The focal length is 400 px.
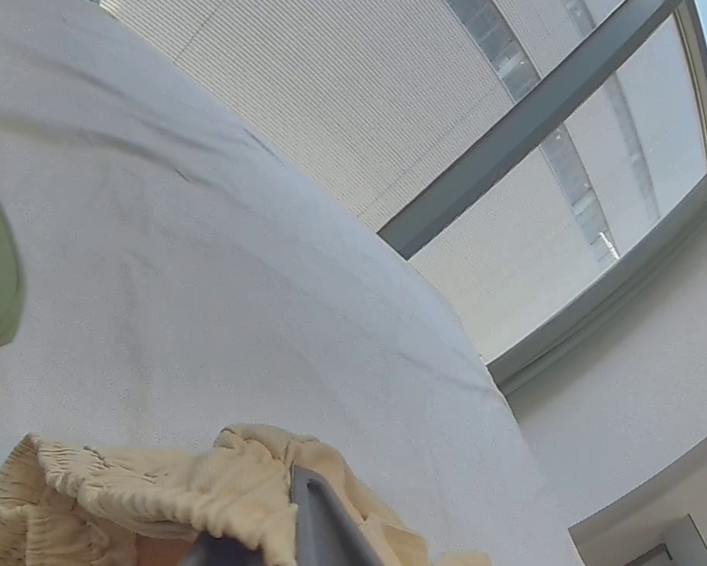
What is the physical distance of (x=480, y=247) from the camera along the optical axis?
167.2cm

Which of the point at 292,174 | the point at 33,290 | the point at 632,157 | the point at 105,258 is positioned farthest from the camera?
the point at 632,157

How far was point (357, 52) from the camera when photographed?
115.3cm

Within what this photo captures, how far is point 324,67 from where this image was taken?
1.155m

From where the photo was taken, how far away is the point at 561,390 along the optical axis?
1.953 metres

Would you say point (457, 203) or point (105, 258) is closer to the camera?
point (105, 258)

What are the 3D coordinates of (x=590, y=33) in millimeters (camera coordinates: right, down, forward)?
(958, -929, 1318)

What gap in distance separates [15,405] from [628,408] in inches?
87.48

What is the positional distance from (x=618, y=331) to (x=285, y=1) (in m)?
2.053

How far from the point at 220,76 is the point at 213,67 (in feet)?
0.110

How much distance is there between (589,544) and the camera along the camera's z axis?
1.870 m

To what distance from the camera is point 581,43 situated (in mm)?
1333

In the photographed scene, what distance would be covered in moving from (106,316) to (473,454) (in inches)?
26.39

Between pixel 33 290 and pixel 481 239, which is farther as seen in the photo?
pixel 481 239

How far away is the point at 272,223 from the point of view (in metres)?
0.660

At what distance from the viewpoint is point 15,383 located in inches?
6.81

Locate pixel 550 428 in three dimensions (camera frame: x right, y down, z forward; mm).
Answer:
(994, 712, 1900)

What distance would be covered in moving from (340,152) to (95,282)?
3.918 ft

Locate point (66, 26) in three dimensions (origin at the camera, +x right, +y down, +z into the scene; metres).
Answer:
(-0.469, -0.441, 0.493)

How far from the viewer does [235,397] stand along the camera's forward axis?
0.319 meters

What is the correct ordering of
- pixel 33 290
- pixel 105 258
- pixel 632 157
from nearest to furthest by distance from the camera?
pixel 33 290, pixel 105 258, pixel 632 157

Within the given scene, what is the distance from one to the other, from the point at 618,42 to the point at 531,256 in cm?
94.9
